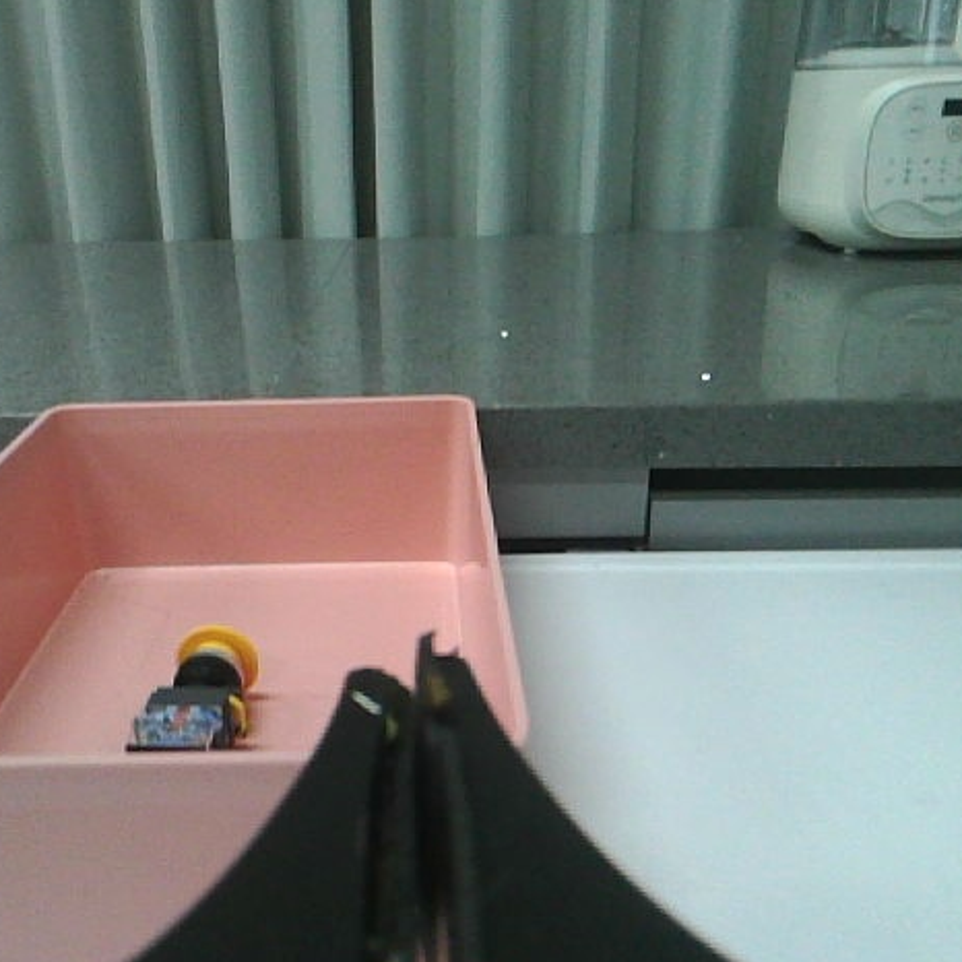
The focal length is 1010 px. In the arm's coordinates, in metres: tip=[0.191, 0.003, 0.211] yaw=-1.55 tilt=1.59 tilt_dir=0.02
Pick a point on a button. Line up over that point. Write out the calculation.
Button: at (199, 692)
Where the gripper would land: below the image
Offset right in the image ~ -0.096 m
Offset up in the image ~ 0.271 m
Image right, in the arm's axes = (cos(yaw), sin(yaw)) = (cos(-1.55), sin(-1.55)) = (0.021, -1.000)
Image up, in the arm's axes = (-sin(yaw), cos(yaw)) = (1.000, 0.021)
Move = offset right * image right + offset up * image up = -0.096 * (0.021, -1.000) + 0.271 * (1.000, 0.021) = (0.269, 0.102) m
Target = tip + move = (0.191, 0.003) + (0.269, 0.102) = (0.460, 0.105) m
Length of the move = sqrt(0.269**2 + 0.102**2) = 0.288 m
Lined up to begin with (within 0.02 m)? 0.288 >= 0.02, so no
